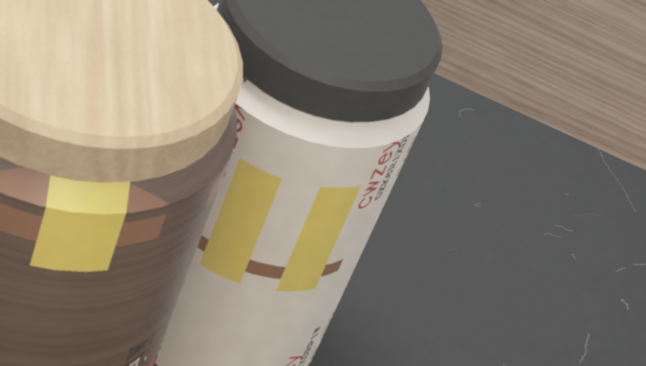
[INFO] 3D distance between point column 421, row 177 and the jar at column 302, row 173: 18.7 cm
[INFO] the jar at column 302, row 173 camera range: 44.6 cm
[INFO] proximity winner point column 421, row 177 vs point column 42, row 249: Point column 42, row 249
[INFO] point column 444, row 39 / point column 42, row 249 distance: 143.7 cm
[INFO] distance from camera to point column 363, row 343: 55.1 cm
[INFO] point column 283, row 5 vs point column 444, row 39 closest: Point column 283, row 5
